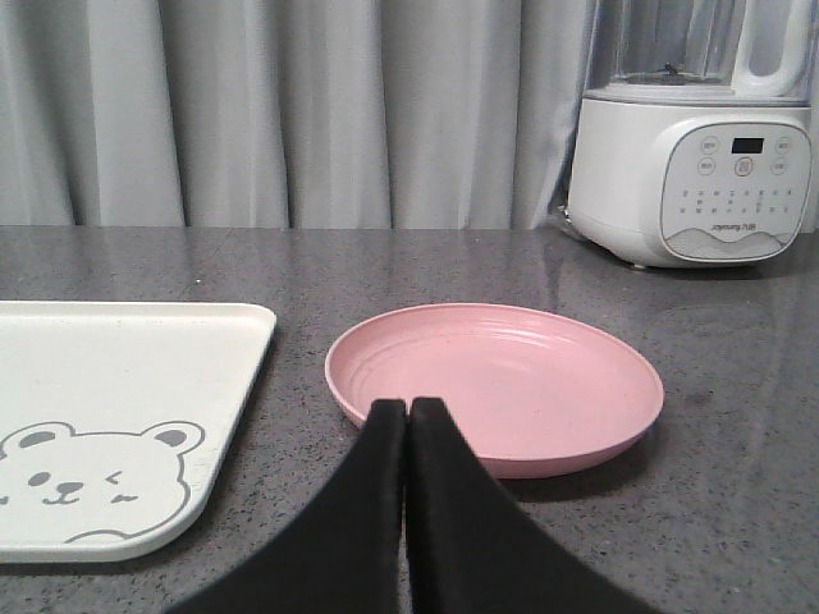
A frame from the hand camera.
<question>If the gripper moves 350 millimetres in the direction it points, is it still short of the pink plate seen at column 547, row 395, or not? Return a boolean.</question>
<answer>false</answer>
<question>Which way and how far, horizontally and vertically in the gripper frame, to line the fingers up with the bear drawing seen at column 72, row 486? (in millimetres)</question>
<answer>The gripper should go 157 millimetres left and 127 millimetres down.</answer>
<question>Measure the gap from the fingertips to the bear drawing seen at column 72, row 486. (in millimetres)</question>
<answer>Looks like 252 millimetres.</answer>
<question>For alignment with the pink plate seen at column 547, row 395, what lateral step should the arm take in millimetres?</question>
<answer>Roughly 89 millimetres right.</answer>
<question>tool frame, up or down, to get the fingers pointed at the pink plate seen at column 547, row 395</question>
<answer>To aim directly at the pink plate seen at column 547, row 395, the end effector must shift, in its own frame, down.</answer>
